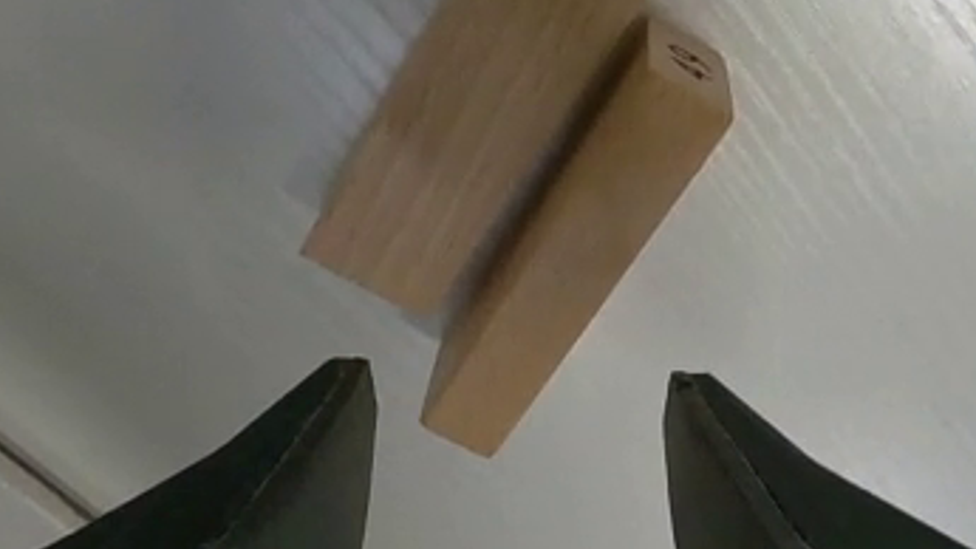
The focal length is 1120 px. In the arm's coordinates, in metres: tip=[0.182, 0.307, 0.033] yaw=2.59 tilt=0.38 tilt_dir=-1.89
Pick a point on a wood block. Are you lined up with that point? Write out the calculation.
Wood block: pixel (524, 32)
Going straight down, the gripper lands at: (525, 291)
Error right in the image ≈ -0.001 m
Error up in the image ≈ 0.039 m
Image right, in the arm's axes = (cos(yaw), sin(yaw)) = (cos(2.59), sin(2.59)) = (-0.852, 0.524)
Image up, in the arm's axes = (-sin(yaw), cos(yaw)) = (-0.524, -0.852)
Move = error right × image right + error up × image up = -0.001 × (-0.852, 0.524) + 0.039 × (-0.524, -0.852) = (-0.020, -0.034) m
Goal = tip + move = (0.182, 0.307) + (-0.020, -0.034) = (0.162, 0.273) m
Distance to move = √((-0.020)² + (-0.034)²) = 0.039 m
Lined up (within 0.02 m)? 0.039 ≥ 0.02, so no
